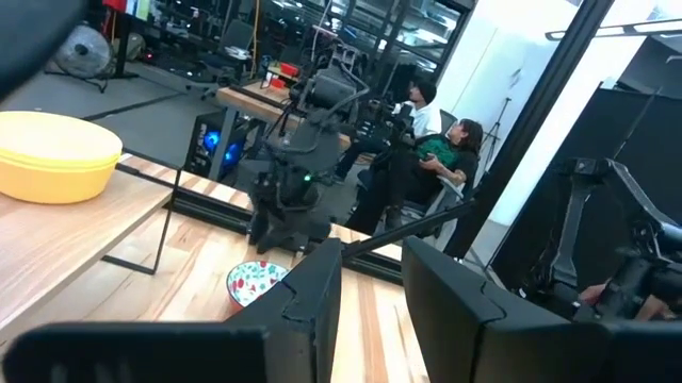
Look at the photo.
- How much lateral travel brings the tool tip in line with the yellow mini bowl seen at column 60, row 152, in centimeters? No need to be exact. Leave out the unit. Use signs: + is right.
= -29
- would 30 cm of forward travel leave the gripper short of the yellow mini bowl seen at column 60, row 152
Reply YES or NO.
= NO
